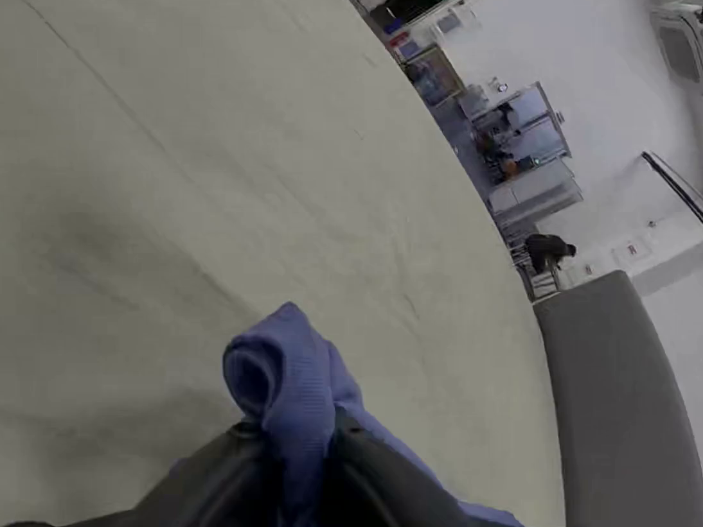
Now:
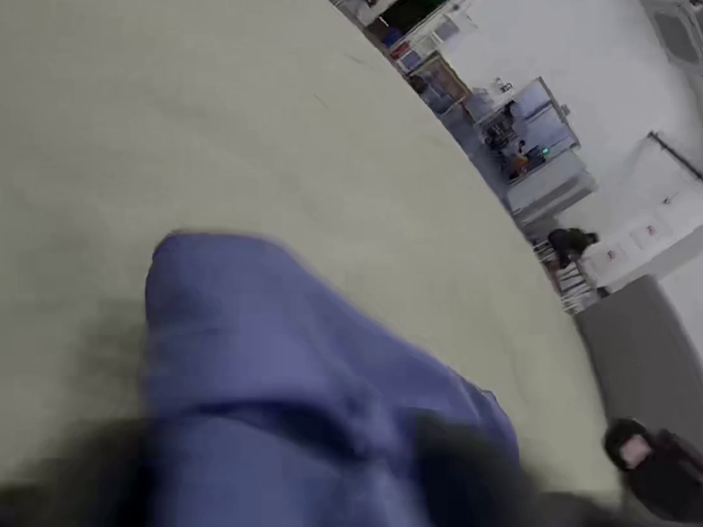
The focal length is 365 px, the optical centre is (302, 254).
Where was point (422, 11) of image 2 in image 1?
[427, 4]
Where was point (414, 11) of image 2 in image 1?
[420, 3]
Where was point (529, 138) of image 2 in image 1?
[522, 148]
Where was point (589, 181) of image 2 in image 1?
[575, 192]
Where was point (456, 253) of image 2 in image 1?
[346, 130]
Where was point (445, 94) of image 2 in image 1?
[439, 86]
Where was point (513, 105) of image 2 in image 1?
[510, 110]
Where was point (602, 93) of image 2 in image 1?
[599, 107]
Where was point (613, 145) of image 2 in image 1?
[604, 160]
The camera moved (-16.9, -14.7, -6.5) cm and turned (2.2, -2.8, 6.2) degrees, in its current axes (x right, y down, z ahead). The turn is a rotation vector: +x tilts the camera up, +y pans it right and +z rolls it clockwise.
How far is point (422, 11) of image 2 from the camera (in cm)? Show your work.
In image 1: (427, 4)
Lens distortion: too large to triangulate
Estimated depth ~ 580.9 cm
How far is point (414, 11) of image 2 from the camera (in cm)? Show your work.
In image 1: (420, 3)
Lens distortion: too large to triangulate
Estimated depth ~ 586.1 cm
